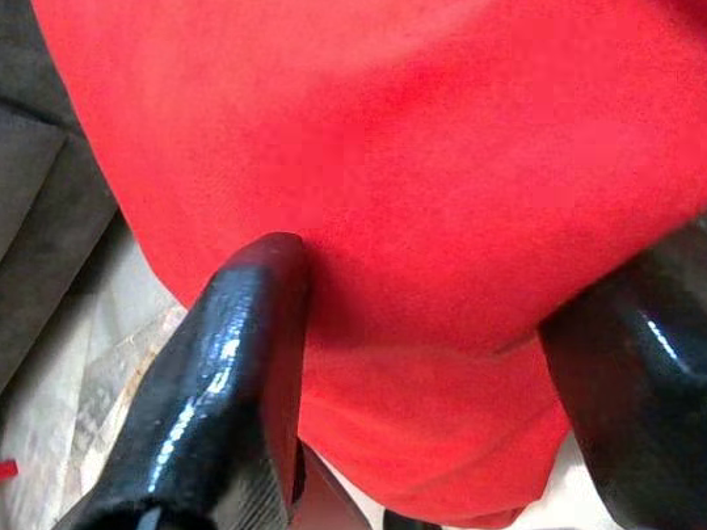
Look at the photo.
Question: Camera-wise, the surface at (328,79) or the surface at (615,51), which is closer?
Answer: The surface at (615,51)

Question: Camera-wise, the surface at (75,345) or the surface at (500,148), which is closer?
Answer: The surface at (500,148)

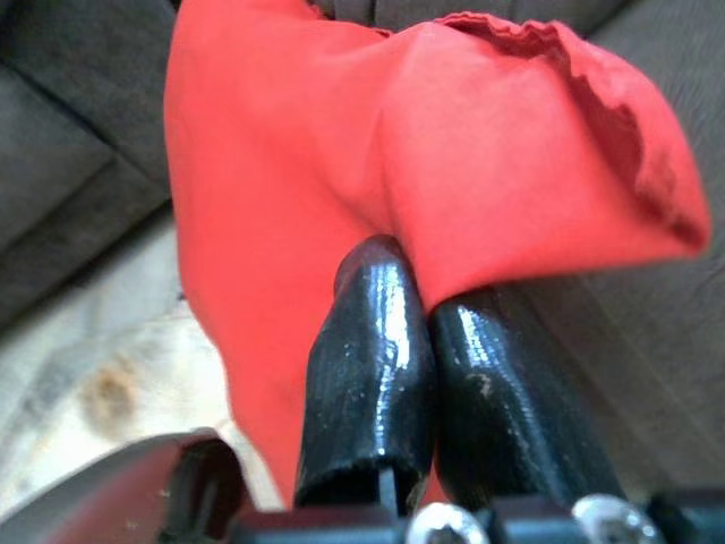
Question: Camera-wise, the surface at (406,59) or the surface at (67,197), which is closer?
Answer: The surface at (406,59)

Question: Camera-wise, the surface at (86,93) or the surface at (84,404), which is closer?
Answer: The surface at (86,93)

